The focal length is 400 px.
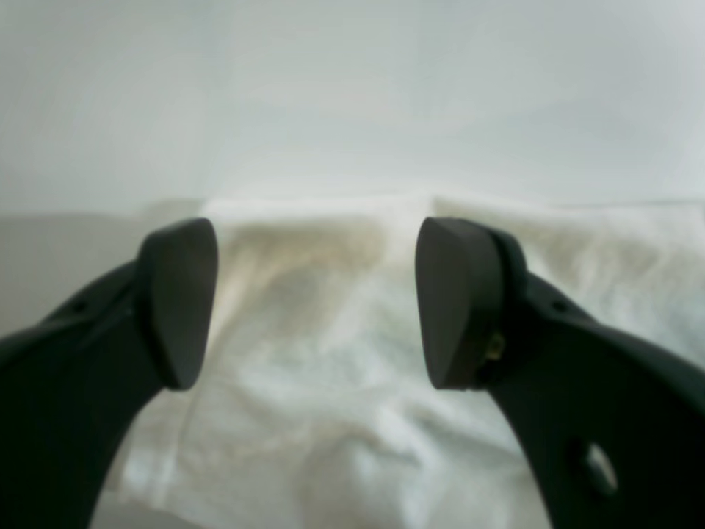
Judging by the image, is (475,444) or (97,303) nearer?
(97,303)

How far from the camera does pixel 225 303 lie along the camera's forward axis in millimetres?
149

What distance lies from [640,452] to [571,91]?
122 millimetres

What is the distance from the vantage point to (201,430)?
6.13 inches

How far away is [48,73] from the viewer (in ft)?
0.450

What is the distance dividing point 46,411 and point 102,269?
0.105 metres

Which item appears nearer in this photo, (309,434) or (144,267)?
(144,267)

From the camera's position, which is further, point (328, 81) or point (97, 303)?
point (328, 81)

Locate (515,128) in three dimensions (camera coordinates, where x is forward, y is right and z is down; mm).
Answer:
(141, 56, -47)

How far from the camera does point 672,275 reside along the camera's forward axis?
5.82 inches

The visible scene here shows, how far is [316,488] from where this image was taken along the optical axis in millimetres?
158

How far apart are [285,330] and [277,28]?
0.351 ft

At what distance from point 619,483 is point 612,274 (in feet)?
0.344

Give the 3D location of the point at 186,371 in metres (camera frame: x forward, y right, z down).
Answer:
(0.092, -0.039, 0.025)

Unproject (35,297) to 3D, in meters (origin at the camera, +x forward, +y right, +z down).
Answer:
(0.149, -0.126, 0.013)

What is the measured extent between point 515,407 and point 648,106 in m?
0.121

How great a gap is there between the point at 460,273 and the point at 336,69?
9.3 centimetres

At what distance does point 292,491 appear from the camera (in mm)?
158

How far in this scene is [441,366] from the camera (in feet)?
0.291

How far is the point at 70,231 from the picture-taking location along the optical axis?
146 mm

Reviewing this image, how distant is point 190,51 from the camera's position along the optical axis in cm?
13.7
